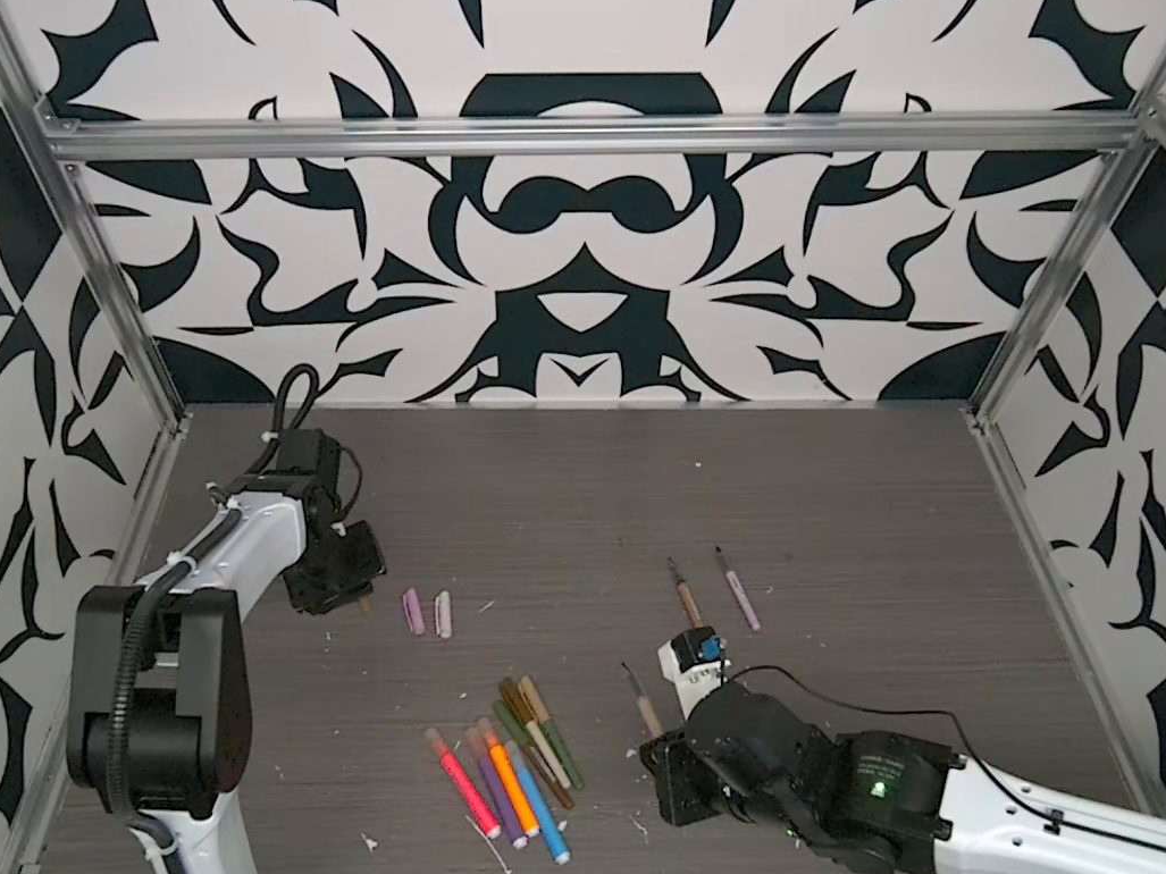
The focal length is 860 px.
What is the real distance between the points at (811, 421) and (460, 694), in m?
0.66
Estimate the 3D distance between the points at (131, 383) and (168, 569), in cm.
73.5
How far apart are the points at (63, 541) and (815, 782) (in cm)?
88.2
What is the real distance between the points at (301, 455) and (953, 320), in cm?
89.0
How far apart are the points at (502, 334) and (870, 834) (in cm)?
81.6
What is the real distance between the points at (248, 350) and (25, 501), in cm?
36.1
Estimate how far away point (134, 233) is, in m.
1.06
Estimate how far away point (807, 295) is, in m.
1.15
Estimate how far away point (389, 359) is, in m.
1.22
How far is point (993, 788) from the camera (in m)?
0.52
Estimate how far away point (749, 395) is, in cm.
127.1
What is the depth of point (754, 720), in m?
0.56
